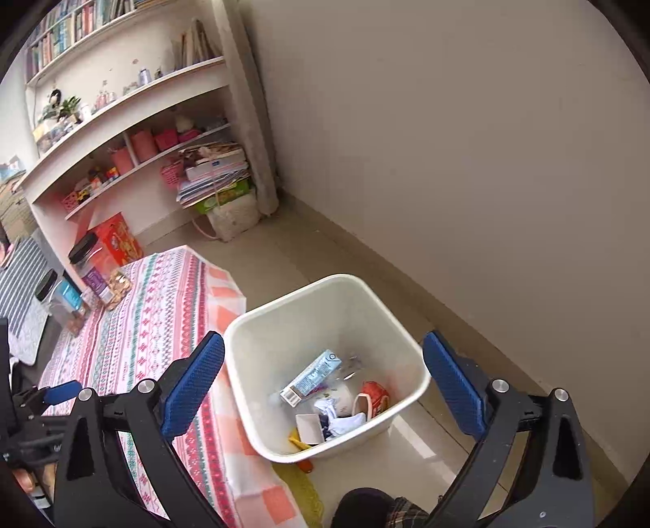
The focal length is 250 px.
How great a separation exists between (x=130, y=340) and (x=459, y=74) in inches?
27.94

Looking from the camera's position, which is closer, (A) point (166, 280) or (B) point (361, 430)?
(B) point (361, 430)

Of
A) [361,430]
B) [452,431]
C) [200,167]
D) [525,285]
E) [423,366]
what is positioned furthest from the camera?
[200,167]

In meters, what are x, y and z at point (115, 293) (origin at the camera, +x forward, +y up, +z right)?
(0.422, -0.064, -0.482)

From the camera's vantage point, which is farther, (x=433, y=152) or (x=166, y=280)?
(x=166, y=280)

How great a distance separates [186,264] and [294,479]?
0.509m

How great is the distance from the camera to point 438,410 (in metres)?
0.416

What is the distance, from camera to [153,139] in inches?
33.47

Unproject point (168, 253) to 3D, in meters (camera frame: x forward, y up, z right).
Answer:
(0.551, 0.031, -0.404)

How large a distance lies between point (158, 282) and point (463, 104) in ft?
2.154

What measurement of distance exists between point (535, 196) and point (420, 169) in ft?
0.745

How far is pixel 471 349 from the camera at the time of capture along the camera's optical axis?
0.483 metres

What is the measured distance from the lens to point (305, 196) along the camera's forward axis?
0.937 m

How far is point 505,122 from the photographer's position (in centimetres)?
23.5

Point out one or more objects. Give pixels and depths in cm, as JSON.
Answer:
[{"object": "plain wall", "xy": [447, 142], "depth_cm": 34.3}, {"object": "blue milk carton", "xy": [311, 378], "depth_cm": 39.8}, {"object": "white waste bin", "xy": [244, 329], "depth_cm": 35.5}]

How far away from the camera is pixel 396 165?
1.562 ft

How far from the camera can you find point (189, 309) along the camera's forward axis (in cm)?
38.8

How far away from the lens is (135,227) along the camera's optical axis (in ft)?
3.584
